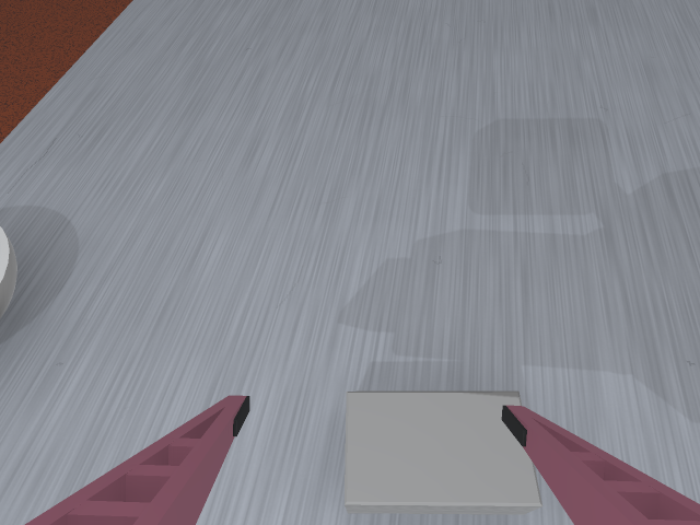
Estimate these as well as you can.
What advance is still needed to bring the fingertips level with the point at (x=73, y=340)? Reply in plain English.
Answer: 8 cm.
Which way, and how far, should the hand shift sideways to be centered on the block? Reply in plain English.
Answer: 2 cm right to line up with the block.
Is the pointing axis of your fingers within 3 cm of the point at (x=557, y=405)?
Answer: Nope.
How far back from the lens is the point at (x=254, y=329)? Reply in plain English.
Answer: Estimated at 20 cm.
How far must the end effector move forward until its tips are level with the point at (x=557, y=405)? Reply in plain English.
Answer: Approx. 5 cm.
